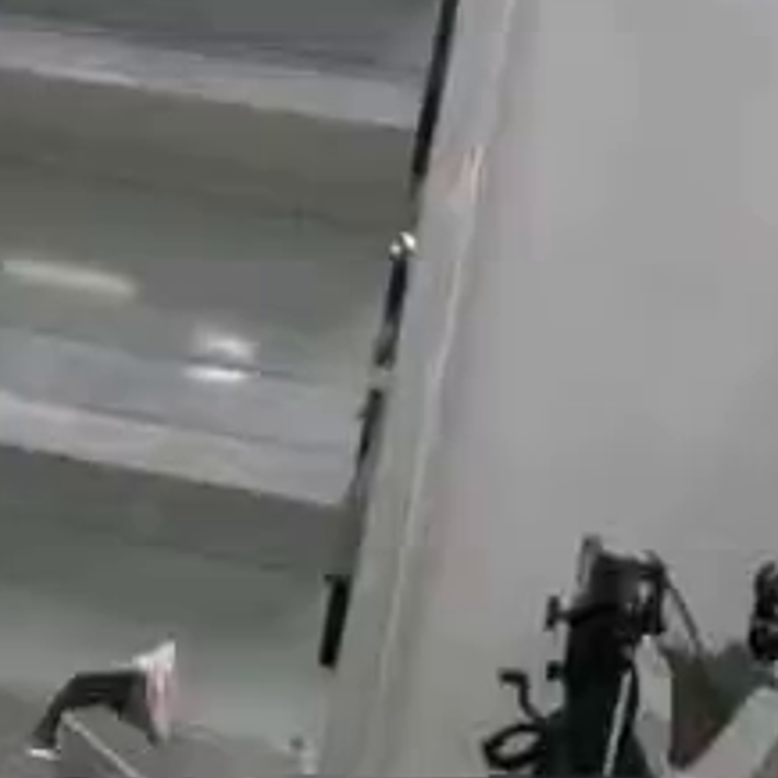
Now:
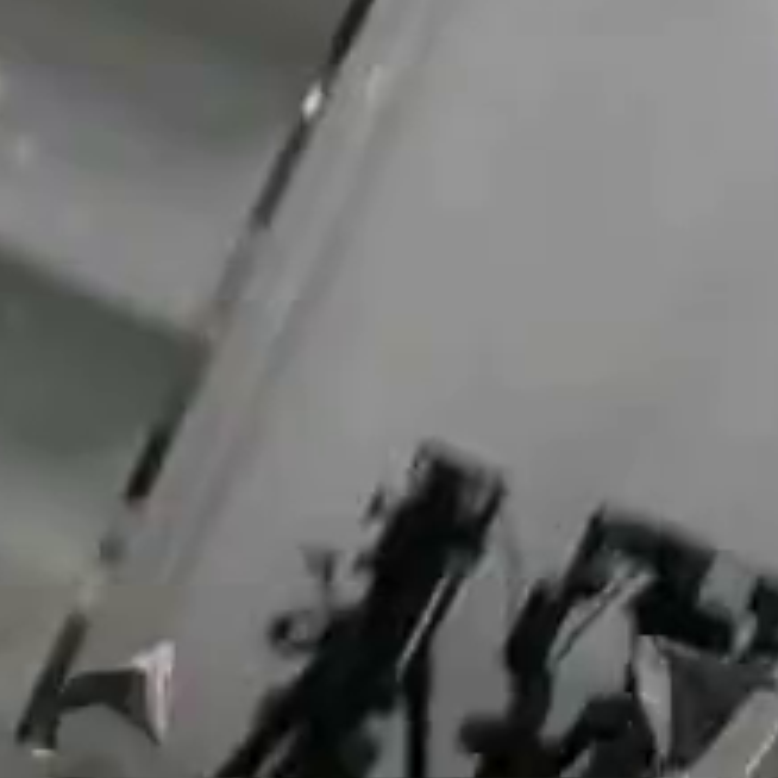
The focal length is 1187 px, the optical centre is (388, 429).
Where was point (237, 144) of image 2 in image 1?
[348, 317]
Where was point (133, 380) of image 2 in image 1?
[303, 550]
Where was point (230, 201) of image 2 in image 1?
[352, 364]
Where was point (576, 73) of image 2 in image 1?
[641, 163]
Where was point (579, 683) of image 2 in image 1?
out of view
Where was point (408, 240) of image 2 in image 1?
[525, 360]
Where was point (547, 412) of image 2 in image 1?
[700, 484]
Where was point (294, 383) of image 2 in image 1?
[454, 518]
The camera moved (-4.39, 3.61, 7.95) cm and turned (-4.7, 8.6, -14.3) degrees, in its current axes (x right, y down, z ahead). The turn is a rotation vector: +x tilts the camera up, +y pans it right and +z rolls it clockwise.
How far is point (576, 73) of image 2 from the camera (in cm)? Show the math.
Same point in image 1: (641, 163)
Lens distortion: small
Without the rotation = (641, 163) rotated by (4.7, -8.6, 14.3) degrees = (533, 116)
Parallax in x = 533 − 576 = -43 px
Pixels from centre = 533 − 388 = 145 px
Depth = (focal length × move right − pixels from centre × move ahead) ÷ parallax = (1187 × (-4.39) − 145 × 7.95) ÷ (-43) = (-5210.93 − 1152.75) ÷ (-43) = -6363.68 ÷ (-43) = 148.0 cm
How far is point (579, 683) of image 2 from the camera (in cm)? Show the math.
Same point in image 1: out of view, so can't triangulate
Depth ≈ 112.1 cm
